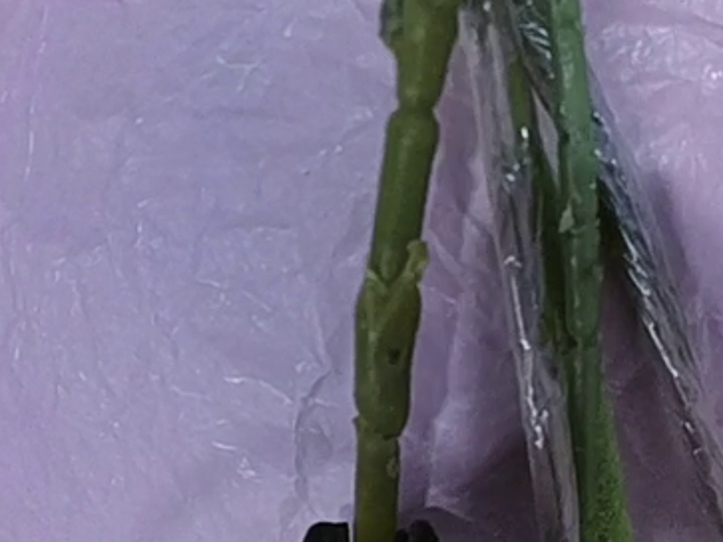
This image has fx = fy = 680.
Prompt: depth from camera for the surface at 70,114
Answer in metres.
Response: 0.118 m

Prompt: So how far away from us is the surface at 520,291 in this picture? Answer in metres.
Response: 0.084 m

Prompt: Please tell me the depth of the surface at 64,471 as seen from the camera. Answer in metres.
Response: 0.128 m

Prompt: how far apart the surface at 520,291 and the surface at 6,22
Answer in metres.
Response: 0.116 m

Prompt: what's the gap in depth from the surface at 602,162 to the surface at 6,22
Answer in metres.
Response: 0.037 m

